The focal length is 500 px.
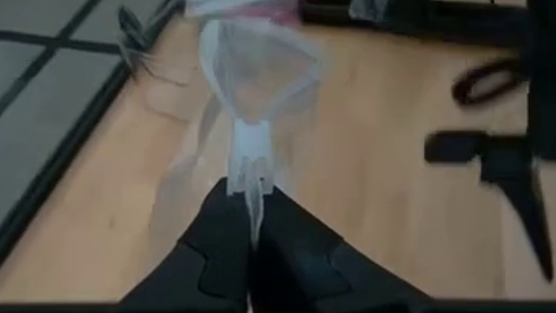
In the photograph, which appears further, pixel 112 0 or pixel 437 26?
pixel 112 0

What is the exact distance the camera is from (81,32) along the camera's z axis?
7.245 feet

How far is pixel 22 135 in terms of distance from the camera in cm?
175.6

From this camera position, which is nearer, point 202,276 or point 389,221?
point 202,276

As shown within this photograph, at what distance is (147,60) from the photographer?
71.0cm

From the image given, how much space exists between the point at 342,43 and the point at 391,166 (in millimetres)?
235

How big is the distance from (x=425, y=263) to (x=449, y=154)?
189 millimetres

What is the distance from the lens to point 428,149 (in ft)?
1.166

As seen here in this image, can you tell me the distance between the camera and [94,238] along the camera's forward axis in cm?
51.2

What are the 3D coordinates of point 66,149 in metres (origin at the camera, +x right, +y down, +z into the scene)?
(-0.256, -0.007, 0.574)

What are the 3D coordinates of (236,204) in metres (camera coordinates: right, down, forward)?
(-0.008, 0.008, 0.089)

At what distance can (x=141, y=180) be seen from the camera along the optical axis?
0.565 metres

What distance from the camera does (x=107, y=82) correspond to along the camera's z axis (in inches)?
25.96

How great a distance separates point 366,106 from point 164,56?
0.992 ft

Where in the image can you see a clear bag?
(247,66)

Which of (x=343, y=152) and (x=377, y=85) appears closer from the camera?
(x=343, y=152)

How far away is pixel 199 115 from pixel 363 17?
0.297 metres

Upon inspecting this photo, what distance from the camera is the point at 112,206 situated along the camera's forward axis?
1.770ft
